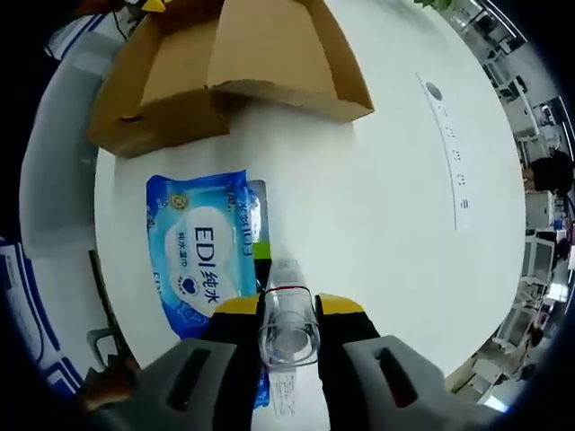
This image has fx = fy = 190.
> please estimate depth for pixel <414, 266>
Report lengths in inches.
8.1 inches
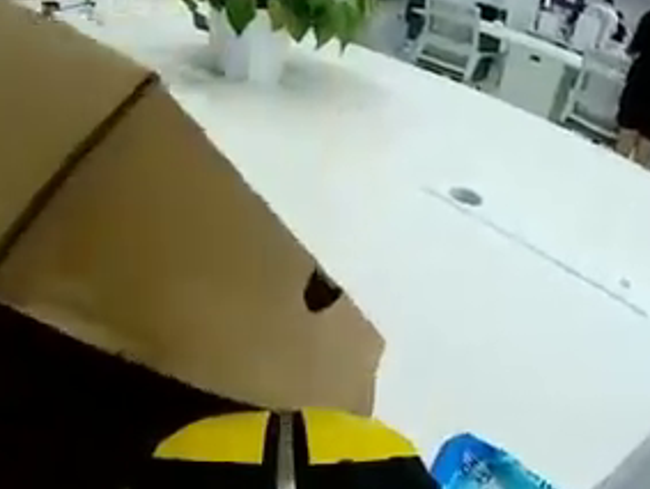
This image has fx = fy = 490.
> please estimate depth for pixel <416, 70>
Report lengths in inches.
44.4 inches
